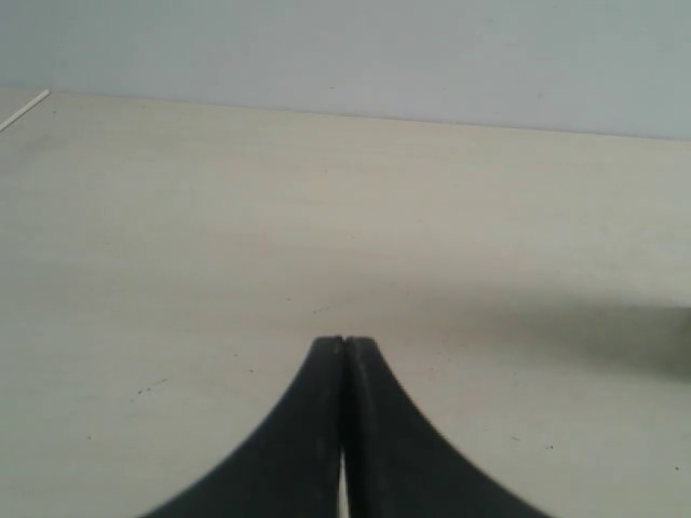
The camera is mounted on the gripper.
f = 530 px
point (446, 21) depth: 594 mm
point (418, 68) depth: 628 mm
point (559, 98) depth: 646 mm
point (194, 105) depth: 655 mm
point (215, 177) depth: 518 mm
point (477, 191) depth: 535 mm
